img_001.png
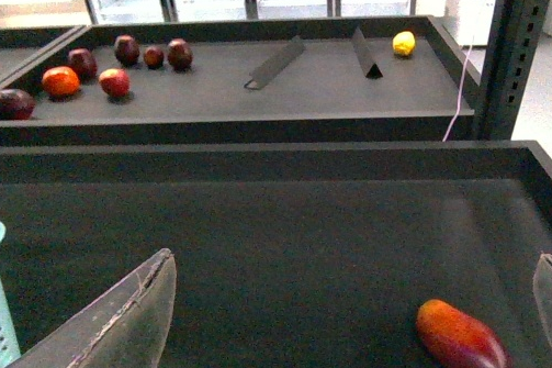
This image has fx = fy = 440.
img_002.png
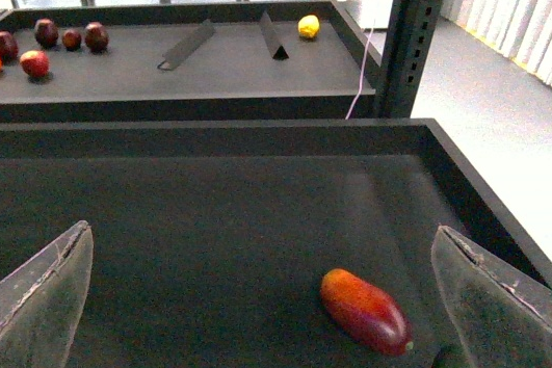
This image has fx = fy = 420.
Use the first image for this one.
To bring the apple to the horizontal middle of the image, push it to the right.
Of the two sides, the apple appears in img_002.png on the left.
